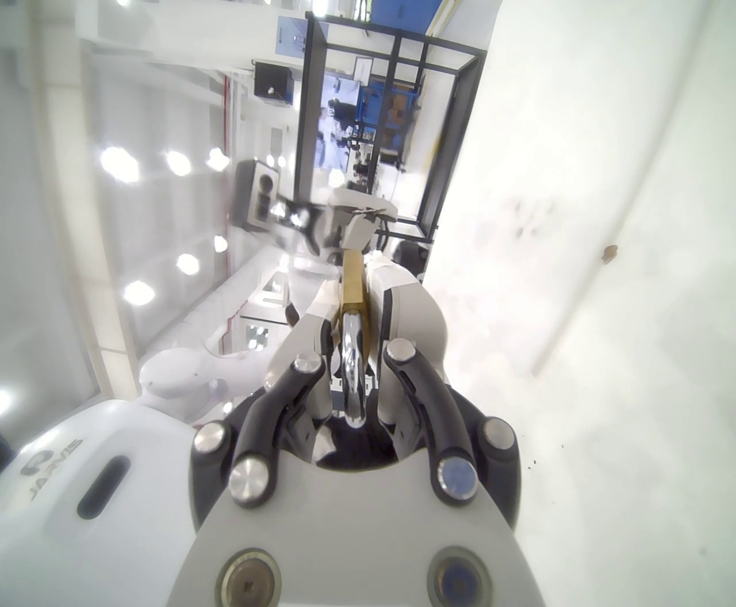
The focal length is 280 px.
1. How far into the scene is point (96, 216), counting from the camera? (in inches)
110
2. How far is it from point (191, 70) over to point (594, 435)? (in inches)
212
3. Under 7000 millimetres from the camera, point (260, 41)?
Yes.
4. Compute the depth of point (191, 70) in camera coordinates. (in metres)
3.63
